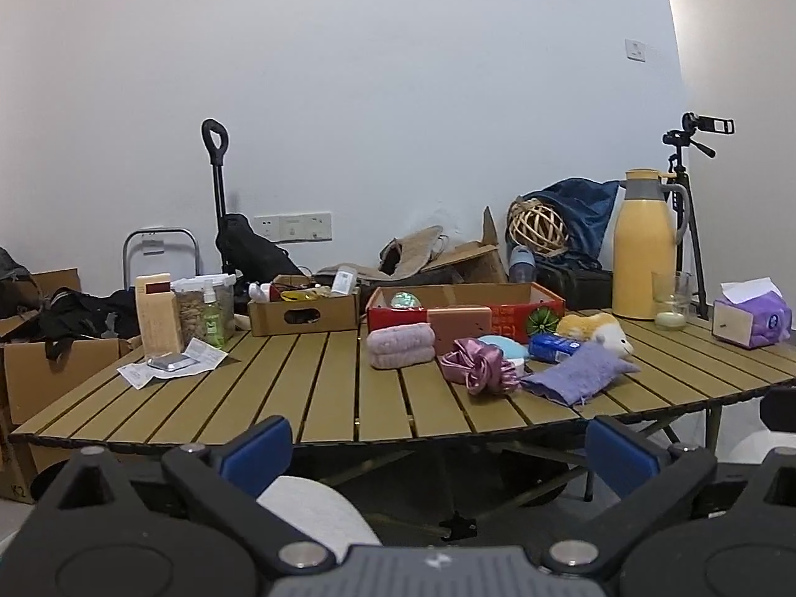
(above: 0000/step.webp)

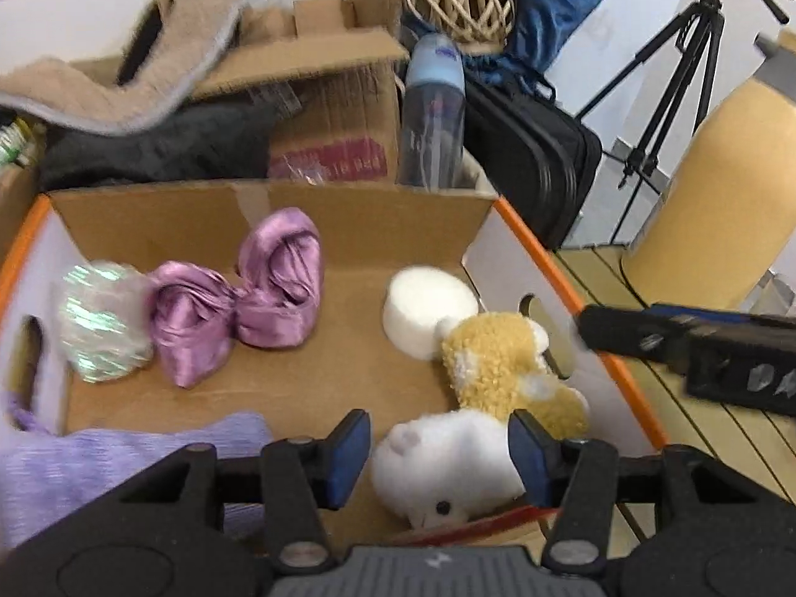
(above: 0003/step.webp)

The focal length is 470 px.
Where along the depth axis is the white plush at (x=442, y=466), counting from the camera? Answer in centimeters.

19.0

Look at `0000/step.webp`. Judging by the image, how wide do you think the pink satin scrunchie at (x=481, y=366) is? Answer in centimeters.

6.0

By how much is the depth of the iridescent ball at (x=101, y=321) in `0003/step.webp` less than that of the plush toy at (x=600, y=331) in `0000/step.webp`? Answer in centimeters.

45.4

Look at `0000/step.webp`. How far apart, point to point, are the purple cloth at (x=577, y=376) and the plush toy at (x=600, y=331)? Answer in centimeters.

14.8

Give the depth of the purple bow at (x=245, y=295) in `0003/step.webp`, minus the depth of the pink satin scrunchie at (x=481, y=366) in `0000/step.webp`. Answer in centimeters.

-27.5

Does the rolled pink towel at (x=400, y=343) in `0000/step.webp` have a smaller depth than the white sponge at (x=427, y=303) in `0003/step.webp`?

no

